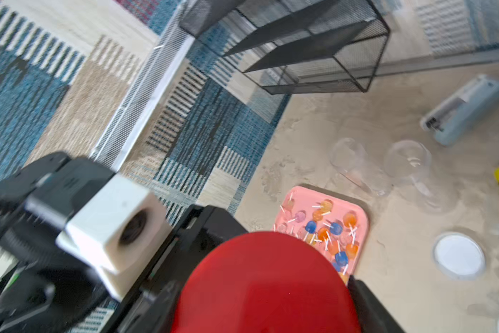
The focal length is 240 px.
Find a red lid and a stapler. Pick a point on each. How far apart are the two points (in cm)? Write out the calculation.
Red lid: pixel (265, 319), depth ≈ 7.6 cm
Stapler: pixel (477, 96), depth ≈ 35.1 cm
Offset in the image plane ≈ 33.8 cm
Depth offset = 35.1 - 7.6 = 27.5 cm
Straight-line distance = sqrt(offset in the image plane^2 + depth offset^2) = sqrt(33.8^2 + 27.5^2) = 43.6 cm
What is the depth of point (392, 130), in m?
0.463
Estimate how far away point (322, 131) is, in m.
0.609
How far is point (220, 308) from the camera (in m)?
0.079
